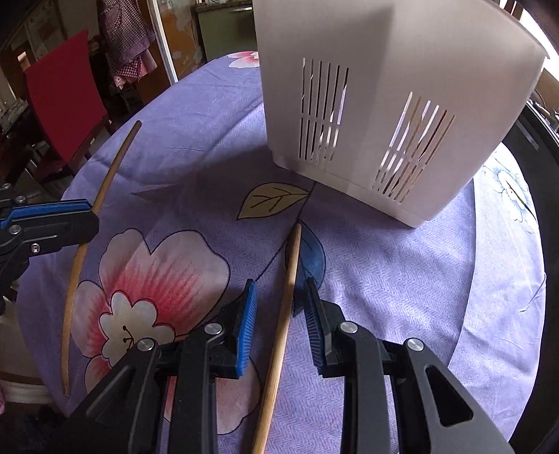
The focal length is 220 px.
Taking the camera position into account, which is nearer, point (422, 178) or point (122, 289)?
point (422, 178)

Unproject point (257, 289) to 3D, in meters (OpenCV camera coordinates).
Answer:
(-0.013, 0.038, 0.132)

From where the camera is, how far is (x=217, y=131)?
8.13 inches

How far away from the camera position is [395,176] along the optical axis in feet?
0.391

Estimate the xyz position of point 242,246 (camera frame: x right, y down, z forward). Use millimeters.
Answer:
(-25, 13, 146)

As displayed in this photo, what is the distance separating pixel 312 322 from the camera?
3.56 inches

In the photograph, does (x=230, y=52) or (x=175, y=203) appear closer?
(x=175, y=203)

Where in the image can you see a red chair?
(62, 99)

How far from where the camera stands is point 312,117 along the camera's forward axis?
0.118m

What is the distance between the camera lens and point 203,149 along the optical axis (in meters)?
0.192

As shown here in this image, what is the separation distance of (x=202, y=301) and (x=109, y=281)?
0.278 feet

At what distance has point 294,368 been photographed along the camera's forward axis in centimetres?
10.9

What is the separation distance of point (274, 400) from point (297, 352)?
0.107 feet

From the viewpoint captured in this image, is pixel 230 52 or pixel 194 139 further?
pixel 230 52

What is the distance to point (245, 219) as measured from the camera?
0.510 feet

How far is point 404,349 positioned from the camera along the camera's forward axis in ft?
0.209

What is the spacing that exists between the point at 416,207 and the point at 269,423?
162 mm

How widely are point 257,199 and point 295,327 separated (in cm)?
9.3
